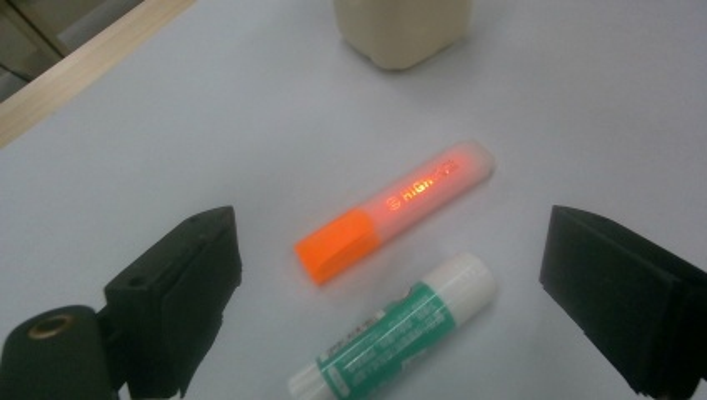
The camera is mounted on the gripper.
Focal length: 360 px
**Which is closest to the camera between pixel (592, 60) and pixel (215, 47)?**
Pixel (592, 60).

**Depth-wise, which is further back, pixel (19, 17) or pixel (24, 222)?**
Pixel (19, 17) is farther.

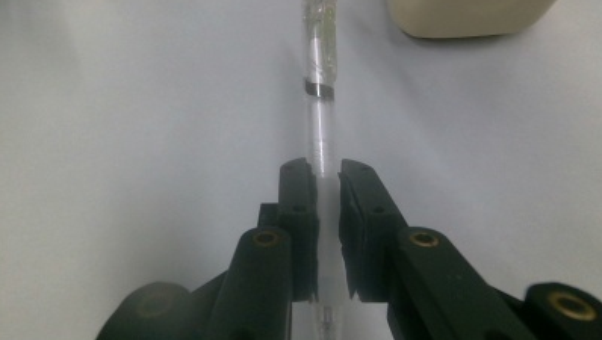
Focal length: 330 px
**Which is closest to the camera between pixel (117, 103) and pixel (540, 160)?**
Pixel (540, 160).

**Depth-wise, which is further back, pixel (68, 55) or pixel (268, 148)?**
Pixel (68, 55) is farther.

